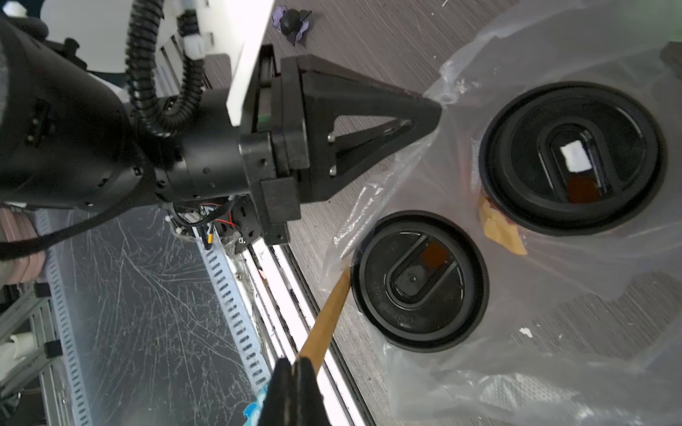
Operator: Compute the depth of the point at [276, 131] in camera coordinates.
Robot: About 0.133 meters from the camera.
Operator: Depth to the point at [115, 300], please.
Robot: It's 0.524 meters away.
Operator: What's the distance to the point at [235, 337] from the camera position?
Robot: 0.449 meters or so.
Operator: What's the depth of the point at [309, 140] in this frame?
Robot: Looks like 0.156 meters.
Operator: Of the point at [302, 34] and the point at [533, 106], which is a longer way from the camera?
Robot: That's the point at [302, 34].
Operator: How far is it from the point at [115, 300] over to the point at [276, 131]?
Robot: Around 0.575 meters.
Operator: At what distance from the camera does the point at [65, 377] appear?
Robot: I'd say 0.543 meters.
